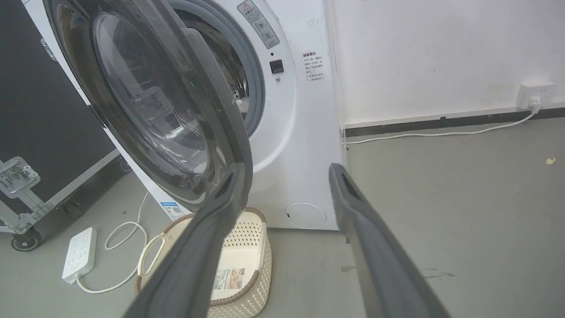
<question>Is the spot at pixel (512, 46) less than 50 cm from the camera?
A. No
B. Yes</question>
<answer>A.</answer>
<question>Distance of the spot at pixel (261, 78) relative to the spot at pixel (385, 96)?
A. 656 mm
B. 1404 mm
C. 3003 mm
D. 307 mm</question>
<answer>A.</answer>
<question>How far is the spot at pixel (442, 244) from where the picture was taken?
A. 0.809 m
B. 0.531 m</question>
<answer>B.</answer>
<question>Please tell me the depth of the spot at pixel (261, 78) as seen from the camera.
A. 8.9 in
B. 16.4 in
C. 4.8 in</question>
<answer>B.</answer>
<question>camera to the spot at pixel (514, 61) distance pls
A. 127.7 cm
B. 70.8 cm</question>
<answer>B.</answer>
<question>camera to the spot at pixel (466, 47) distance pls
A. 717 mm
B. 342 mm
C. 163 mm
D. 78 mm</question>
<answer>A.</answer>
